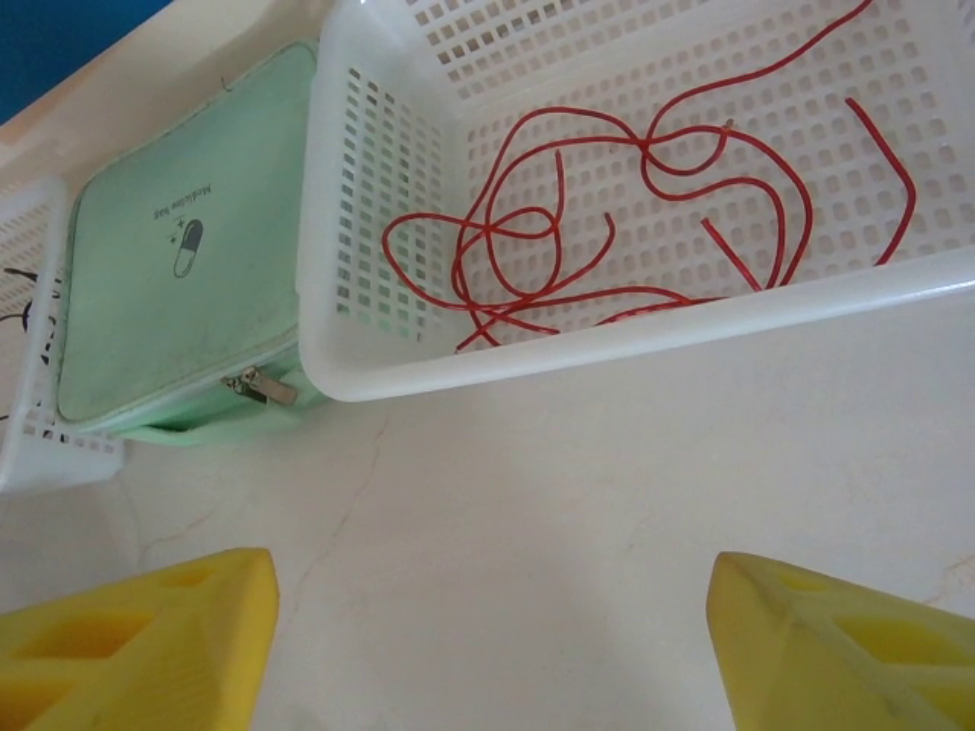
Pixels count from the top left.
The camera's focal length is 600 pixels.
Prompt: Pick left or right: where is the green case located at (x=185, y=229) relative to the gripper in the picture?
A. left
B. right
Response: A

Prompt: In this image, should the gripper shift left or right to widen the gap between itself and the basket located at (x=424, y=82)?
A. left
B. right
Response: B

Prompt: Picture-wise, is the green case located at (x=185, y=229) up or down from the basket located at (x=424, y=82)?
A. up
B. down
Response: B

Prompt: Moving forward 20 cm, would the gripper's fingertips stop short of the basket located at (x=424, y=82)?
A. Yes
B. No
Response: A

